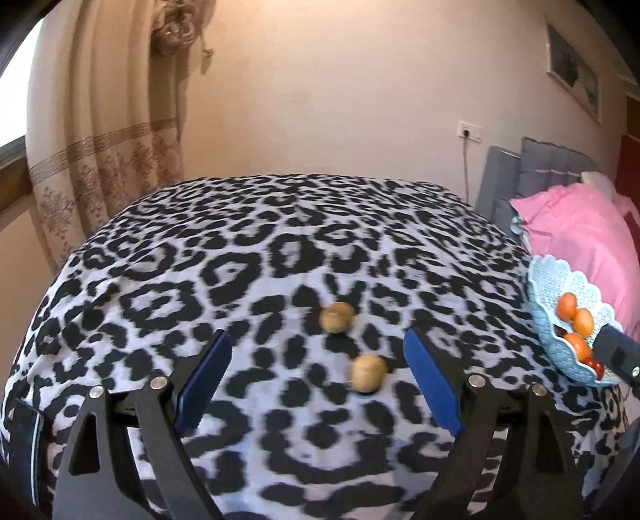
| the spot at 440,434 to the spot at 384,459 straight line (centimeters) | 4.7 |
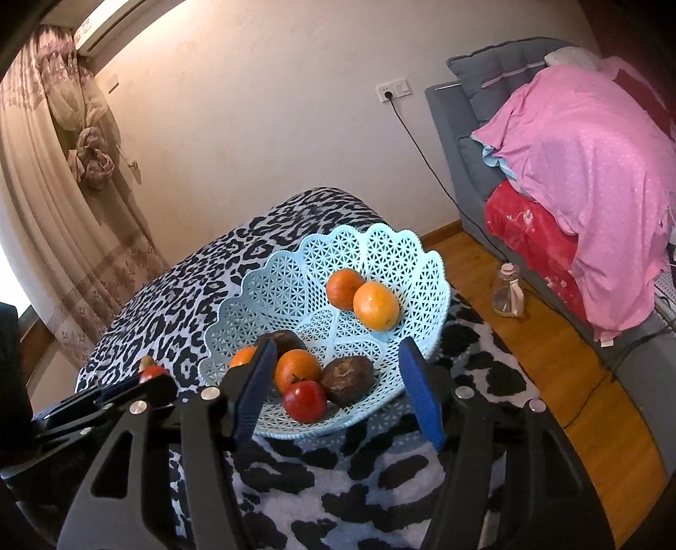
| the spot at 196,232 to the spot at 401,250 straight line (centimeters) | 135.6 |
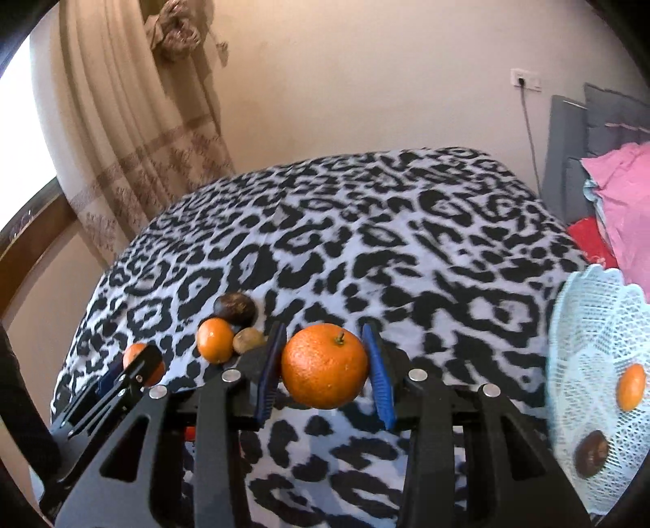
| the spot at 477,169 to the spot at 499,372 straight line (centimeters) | 34.9 |
